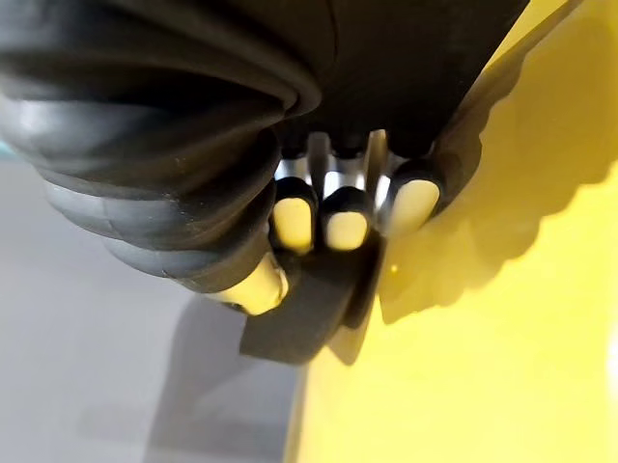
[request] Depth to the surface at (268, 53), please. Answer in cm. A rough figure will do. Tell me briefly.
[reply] It's 5cm away.
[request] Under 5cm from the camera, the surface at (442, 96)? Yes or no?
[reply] No.
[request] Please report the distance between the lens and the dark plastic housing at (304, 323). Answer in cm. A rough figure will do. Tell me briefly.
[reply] Estimated at 13cm.
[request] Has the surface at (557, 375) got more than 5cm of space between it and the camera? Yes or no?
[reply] Yes.
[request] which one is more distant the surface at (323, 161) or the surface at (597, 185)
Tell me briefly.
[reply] the surface at (323, 161)
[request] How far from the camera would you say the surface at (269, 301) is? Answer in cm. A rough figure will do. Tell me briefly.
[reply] About 10cm from the camera.
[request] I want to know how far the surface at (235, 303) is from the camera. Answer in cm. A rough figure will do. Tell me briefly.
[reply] Looks like 9cm.
